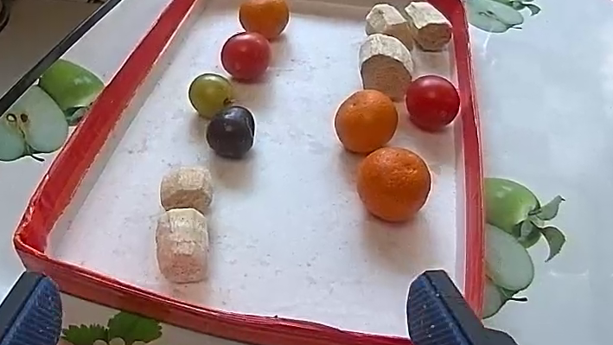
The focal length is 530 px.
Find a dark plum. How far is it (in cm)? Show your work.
Pixel: (232, 130)
Edges: (230, 106), (230, 159)
Size in the image = 159 - 106 = 53 px
Real size ≈ 2.8 cm
Depth = focal length × real size / size in the image = 530 × 2.8 / 53 = 28.0 cm
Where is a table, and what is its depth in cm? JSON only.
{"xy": [589, 277], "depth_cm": 21.7}
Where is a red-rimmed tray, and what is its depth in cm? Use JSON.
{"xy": [472, 174], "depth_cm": 24.5}
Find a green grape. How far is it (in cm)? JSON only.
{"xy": [210, 94], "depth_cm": 30.7}
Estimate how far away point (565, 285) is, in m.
0.216
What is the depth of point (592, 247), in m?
0.229
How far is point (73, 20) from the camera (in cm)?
198.2
